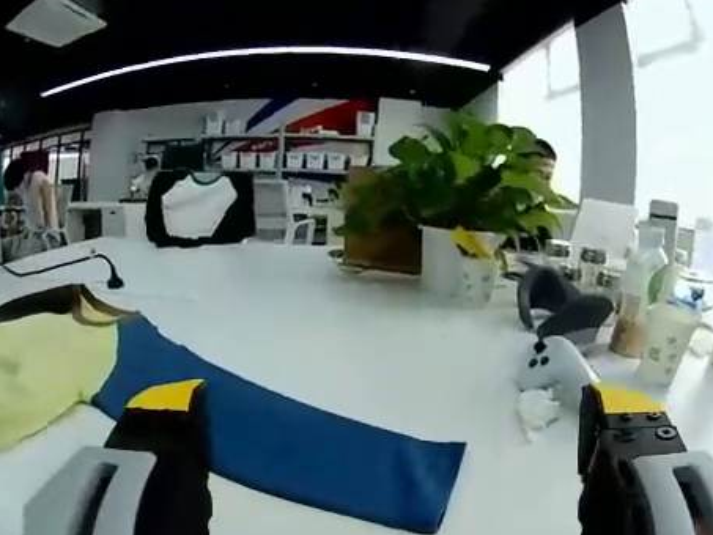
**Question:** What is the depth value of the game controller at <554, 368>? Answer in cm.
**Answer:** 26.6 centimeters.

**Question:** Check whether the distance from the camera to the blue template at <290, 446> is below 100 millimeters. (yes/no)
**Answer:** No.

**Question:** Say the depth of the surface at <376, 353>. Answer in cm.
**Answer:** 39.0 centimeters.

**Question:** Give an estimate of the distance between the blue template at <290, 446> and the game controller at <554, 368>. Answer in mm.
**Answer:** 244 millimeters.

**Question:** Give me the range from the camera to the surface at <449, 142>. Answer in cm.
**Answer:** 60.8 centimeters.

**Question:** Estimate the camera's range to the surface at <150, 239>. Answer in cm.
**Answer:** 106.6 centimeters.

